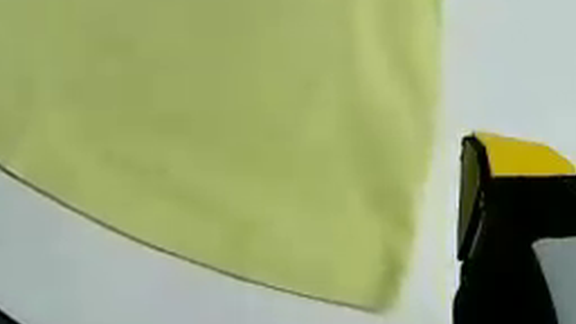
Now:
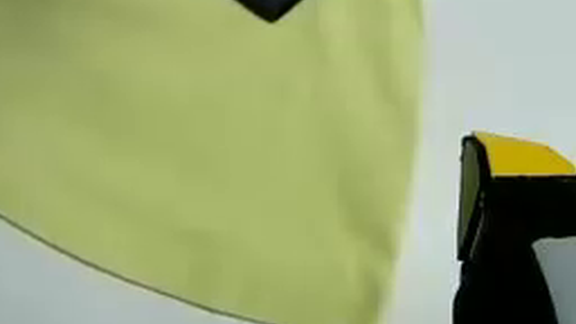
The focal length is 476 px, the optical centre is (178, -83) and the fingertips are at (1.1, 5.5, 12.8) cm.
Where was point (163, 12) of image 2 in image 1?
out of view
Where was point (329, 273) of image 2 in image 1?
[350, 246]
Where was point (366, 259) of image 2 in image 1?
[386, 235]
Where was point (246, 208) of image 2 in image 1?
[272, 181]
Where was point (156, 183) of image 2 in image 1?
[185, 155]
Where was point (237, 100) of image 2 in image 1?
[266, 79]
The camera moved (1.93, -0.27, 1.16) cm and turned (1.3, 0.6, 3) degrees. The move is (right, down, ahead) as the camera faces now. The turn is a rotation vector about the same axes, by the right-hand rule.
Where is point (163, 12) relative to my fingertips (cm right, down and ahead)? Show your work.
Same point in image 1: out of view, so can't triangulate
Depth by eye ≈ 27.4 cm
Right of the camera = (x - centre x) × depth / focal length = (163 - 178) × 27.4 / 476 = -0.9 cm
Down from the camera = (y - centre y) × depth / focal length = (12 - (-83)) × 27.4 / 476 = 5.5 cm
Offset = (right, down, depth) - fingertips = (-0.9, 5.5, 27.4) - (1.1, 5.5, 12.8) = (-2.0, 0.0, 14.6) cm
Between the fingers? no
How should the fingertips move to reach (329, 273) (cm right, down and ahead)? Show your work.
Same point in image 1: (350, 246)
Lens distortion: too large to triangulate
Depth by eye ≈ 14.8 cm
Right of the camera ≈ 6.2 cm
Down from the camera ≈ 14.7 cm
Offset = (right, down, depth) - fingertips = (6.2, 14.7, 14.8) - (1.1, 5.5, 12.8) = (5.1, 9.2, 2.0) cm
Between the fingers? no
